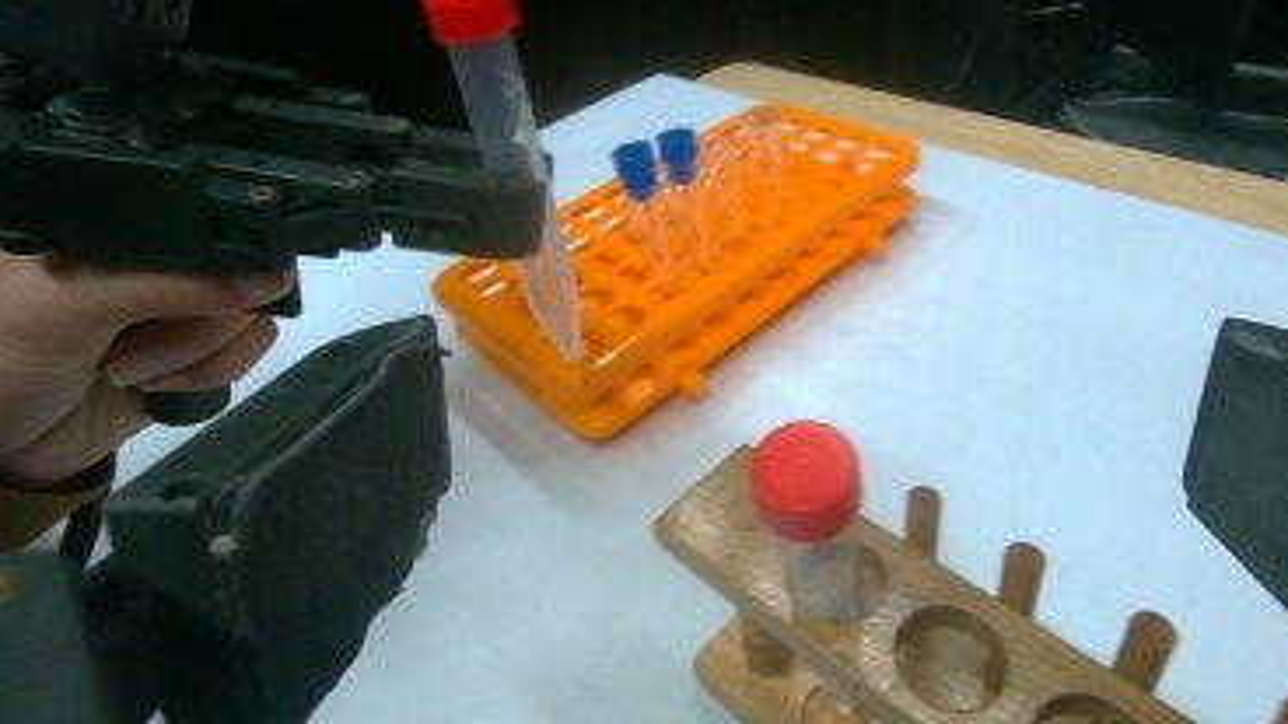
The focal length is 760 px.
the red cap at pixel (803,470) broader than 3.8 cm
No
distance from camera to the wooden stand at pixel (946,659), in centimetres? No need to be exact.
16 cm
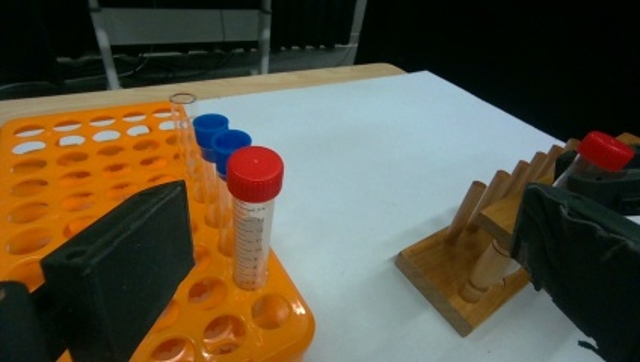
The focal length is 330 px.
distance from camera to the red cap at pixel (254,163), in centimetres? No need to be exact.
12 cm
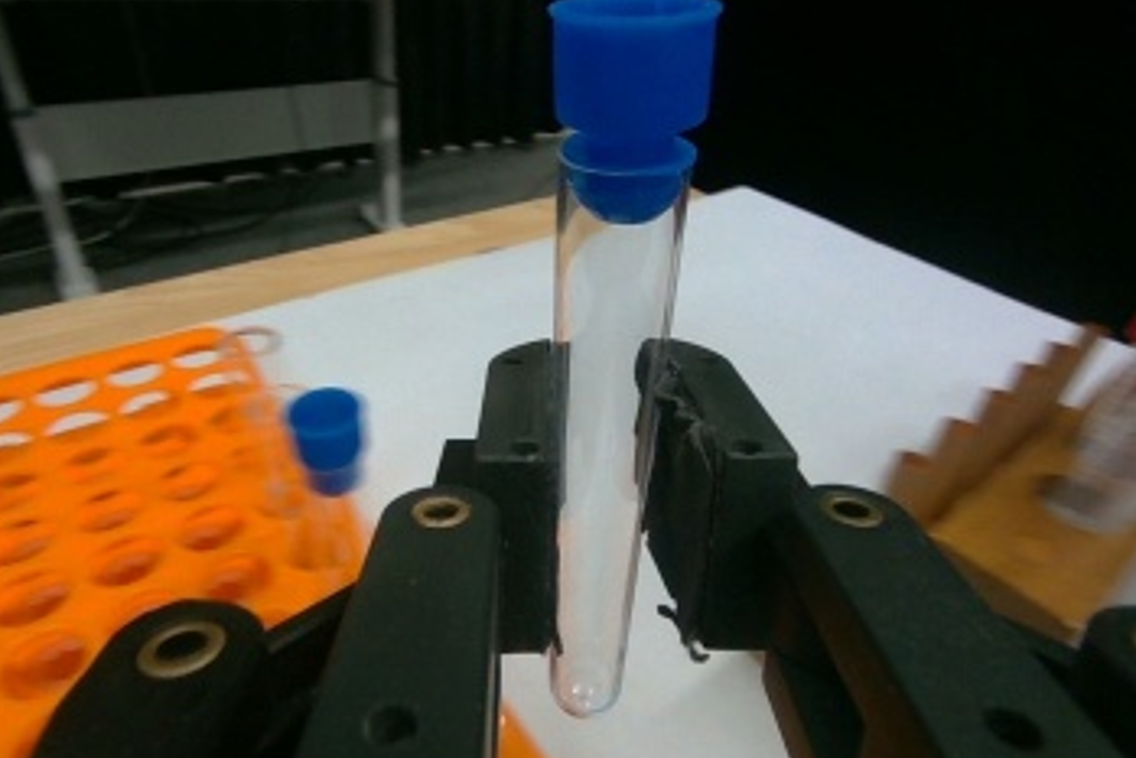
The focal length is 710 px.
distance from camera to the wooden stand at pixel (1043,564), in centimetres? No need to be exact.
17 cm
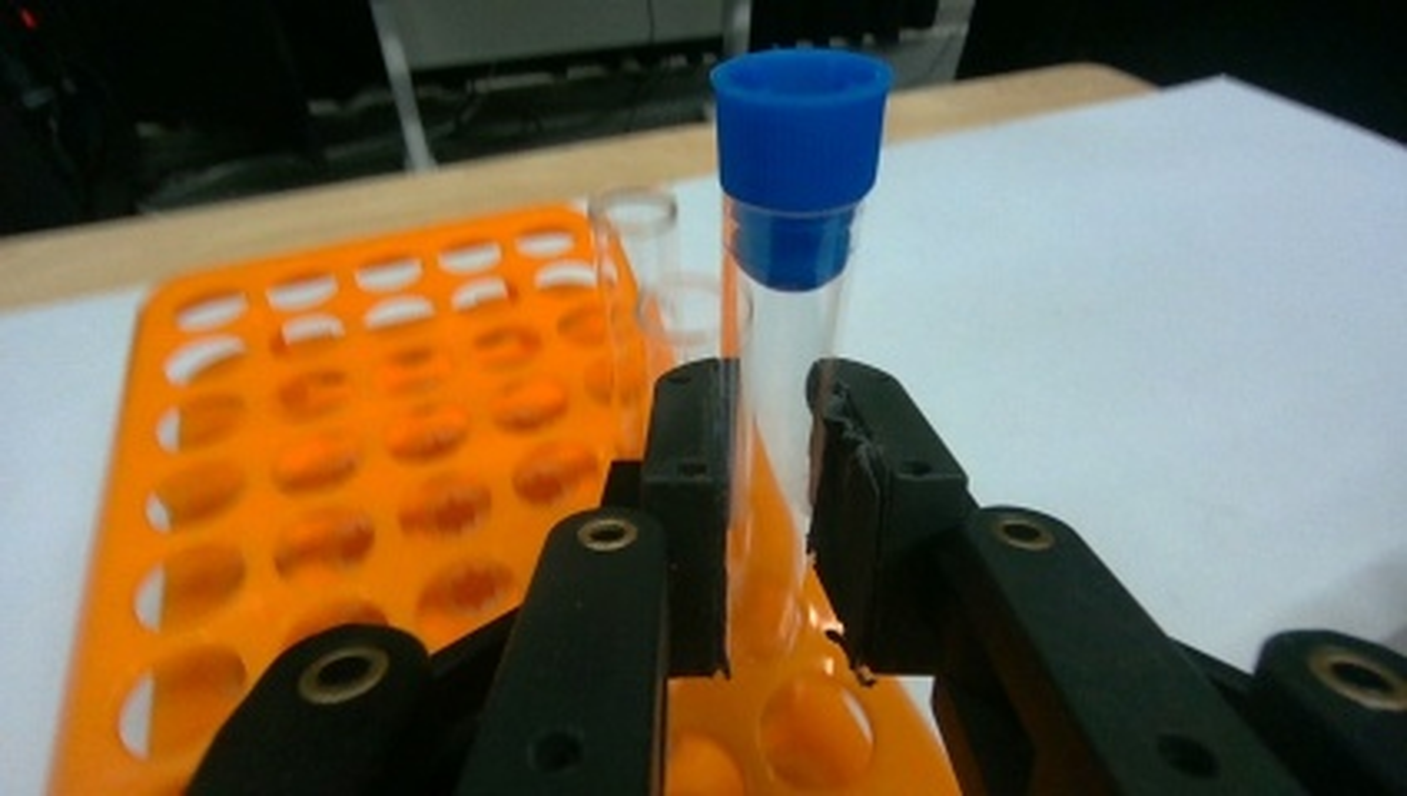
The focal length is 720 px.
distance from camera to the orange plastic rack at pixel (363,442), in centimetres? No need to be exact.
15 cm
